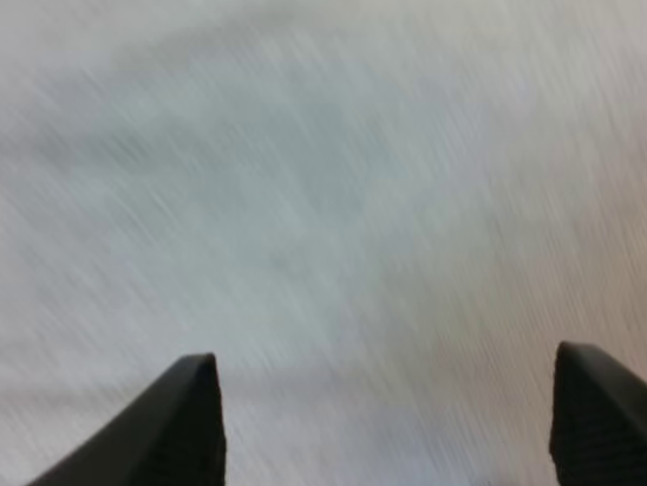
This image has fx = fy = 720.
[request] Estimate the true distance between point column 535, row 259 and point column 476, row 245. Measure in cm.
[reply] 2.7
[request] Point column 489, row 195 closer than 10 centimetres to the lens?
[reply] No.
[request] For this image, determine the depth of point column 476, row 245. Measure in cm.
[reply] 33.3
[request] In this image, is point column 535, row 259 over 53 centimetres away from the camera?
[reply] No.
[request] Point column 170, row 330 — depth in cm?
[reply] 34.0
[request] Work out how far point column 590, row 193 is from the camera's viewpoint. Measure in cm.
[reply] 33.3
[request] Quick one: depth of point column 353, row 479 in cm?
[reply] 31.9
